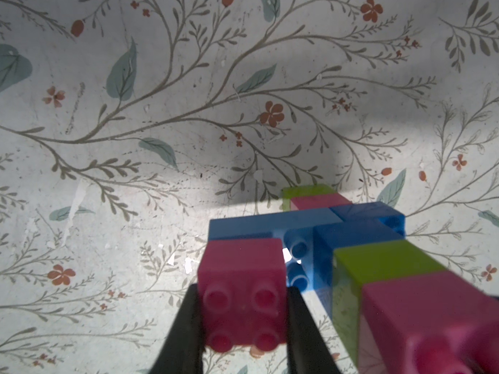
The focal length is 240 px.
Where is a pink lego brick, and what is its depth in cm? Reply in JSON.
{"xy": [241, 270], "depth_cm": 8.4}
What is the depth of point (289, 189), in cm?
16.6
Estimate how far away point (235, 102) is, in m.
0.154
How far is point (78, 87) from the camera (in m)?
0.137
